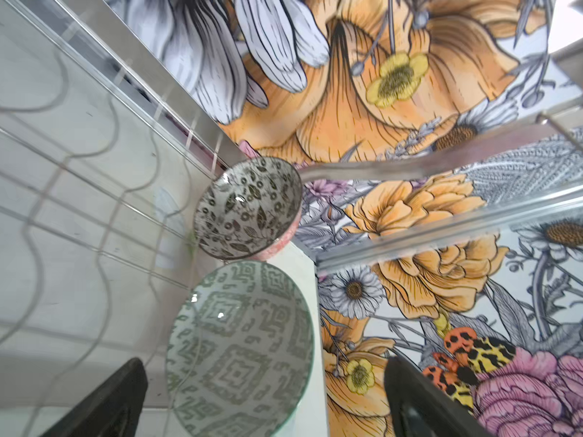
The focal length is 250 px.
[request] Which of the surface at 102,65 and the surface at 524,369 is at the greater distance from the camera?
[reply] Farther: the surface at 524,369
[request] Assess if the surface at 6,12 is at a larger distance from the camera than the surface at 282,126. (yes/no)
[reply] No.
[request] What is the depth value of the surface at 304,239?
[reply] Approximately 58.8 cm.
[request] If you measured straight from the surface at 102,65 to the surface at 11,350 with a ruler, what would you get?
[reply] I'd say 20.6 cm.
[request] Can you tell how far the surface at 504,76 is from the camera?
[reply] Around 32.0 cm.
[request] Depth of the surface at 11,350 from the viewer?
[reply] 10.1 cm.
[request] If you measured straight from the surface at 6,12 to the surface at 504,76 with a ruler, what would you get?
[reply] 46.1 cm or so.
